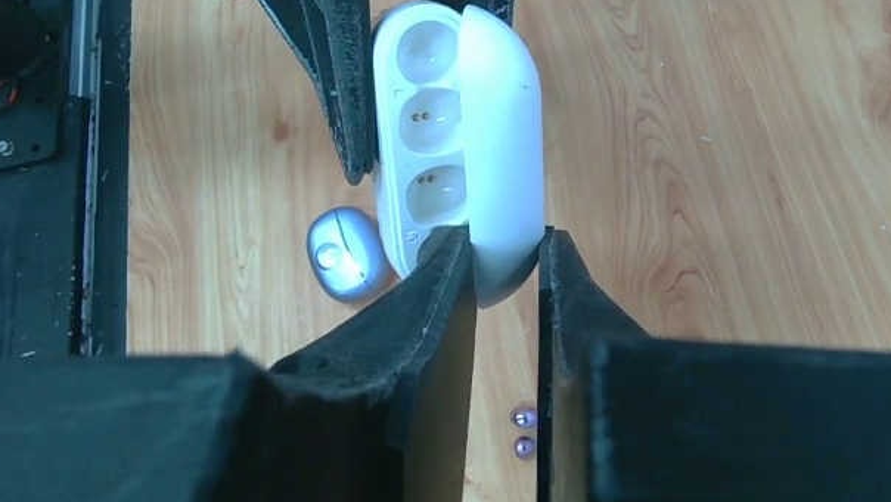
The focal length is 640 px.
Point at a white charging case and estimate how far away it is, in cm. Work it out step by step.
Position in the image: (459, 173)
Opposite edges: (379, 156), (542, 151)
Apparent span = √((542 - 379)² + (156 - 151)²) = 163 px
Actual span ≈ 3.4 cm
Distance from the camera = focal length × actual span / apparent span = 640 × 3.4 / 163 = 13.3 cm
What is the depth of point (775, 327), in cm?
39.2
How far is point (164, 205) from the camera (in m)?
0.449
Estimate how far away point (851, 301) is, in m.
0.394
